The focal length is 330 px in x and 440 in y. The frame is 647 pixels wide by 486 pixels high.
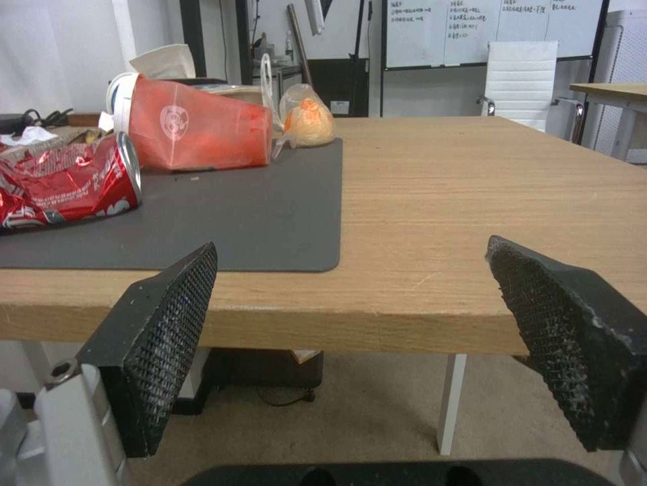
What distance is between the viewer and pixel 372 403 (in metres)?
1.209

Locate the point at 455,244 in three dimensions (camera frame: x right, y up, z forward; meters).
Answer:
(0.096, 0.001, 0.236)

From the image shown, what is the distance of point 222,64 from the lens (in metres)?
1.155

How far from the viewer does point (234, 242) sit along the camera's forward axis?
23.8cm

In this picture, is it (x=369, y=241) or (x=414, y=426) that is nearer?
(x=369, y=241)

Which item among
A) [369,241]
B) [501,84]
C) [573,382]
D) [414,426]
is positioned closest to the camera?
[573,382]

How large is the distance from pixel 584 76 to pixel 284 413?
2.809 m

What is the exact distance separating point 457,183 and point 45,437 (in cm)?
36.3

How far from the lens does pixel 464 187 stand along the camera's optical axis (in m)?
0.342

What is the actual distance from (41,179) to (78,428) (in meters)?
0.310

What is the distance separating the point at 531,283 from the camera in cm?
10.1

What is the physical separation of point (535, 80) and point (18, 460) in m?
2.804

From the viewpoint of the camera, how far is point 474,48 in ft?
7.794

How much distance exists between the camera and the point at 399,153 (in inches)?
18.54

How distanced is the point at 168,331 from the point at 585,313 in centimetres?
10.7

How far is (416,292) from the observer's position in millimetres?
191

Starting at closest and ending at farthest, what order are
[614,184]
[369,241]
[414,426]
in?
1. [369,241]
2. [614,184]
3. [414,426]

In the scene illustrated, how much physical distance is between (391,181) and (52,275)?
29.5cm

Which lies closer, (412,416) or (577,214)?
(577,214)

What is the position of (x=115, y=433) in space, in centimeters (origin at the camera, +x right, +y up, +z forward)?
(-4.7, -3.1, 7.3)

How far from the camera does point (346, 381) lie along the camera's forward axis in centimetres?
128.6

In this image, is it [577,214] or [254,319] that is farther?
[577,214]

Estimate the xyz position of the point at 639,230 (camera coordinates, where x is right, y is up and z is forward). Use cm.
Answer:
(25.0, 0.9, 25.5)
